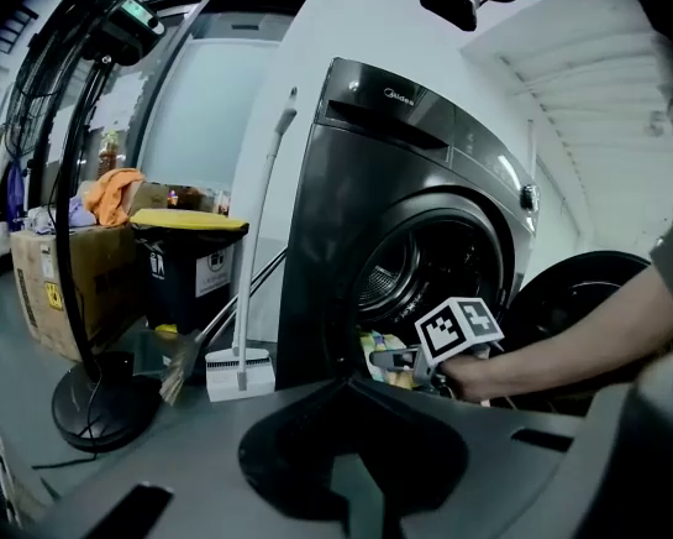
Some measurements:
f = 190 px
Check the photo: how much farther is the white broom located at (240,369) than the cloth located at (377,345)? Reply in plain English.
The white broom located at (240,369) is farther by 13.1 cm.

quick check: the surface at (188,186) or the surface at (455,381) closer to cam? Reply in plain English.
Looks like the surface at (455,381).

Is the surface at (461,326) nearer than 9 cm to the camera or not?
no

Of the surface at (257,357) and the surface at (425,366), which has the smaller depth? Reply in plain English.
The nearer one is the surface at (425,366).

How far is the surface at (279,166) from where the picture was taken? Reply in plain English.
85.0 cm from the camera.

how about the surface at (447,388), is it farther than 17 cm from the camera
yes

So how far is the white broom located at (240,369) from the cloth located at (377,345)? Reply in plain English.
approx 44.0 cm

